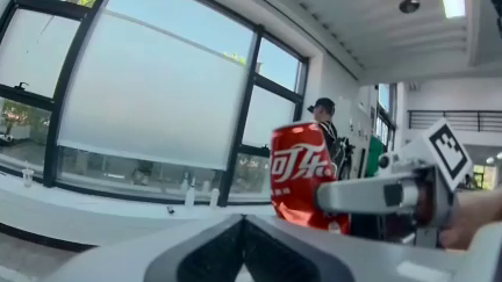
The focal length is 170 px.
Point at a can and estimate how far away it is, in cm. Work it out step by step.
Pixel: (306, 176)
Edge pixels: (270, 191), (335, 175)
Size in pixels = √((335 - 270)² + (191 - 175)²) = 67 px
Actual size ≈ 6.5 cm
Depth = focal length · actual size / size in pixels = 170 · 6.5 / 67 = 16.5 cm
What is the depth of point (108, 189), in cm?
123.1
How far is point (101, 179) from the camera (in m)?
1.246
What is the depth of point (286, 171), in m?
0.164
